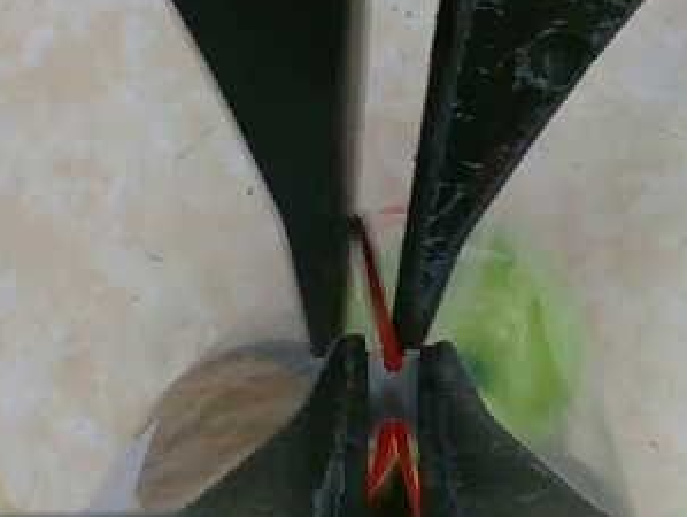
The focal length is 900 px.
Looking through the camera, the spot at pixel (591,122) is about 14.6 inches away.
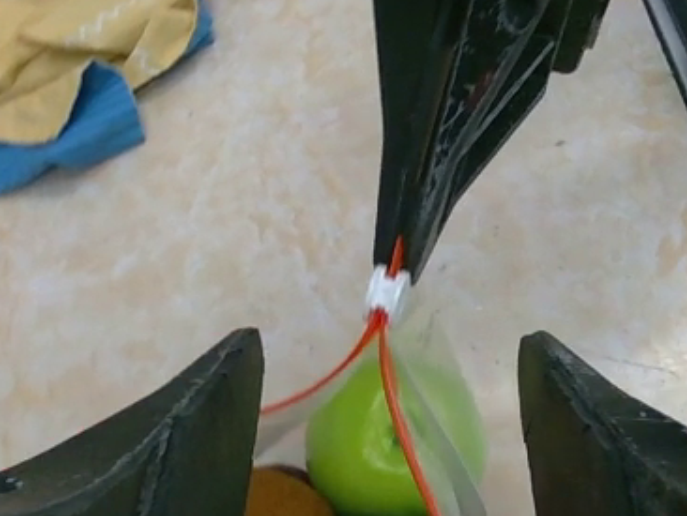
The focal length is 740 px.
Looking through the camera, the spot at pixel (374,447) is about 11.3 inches away.
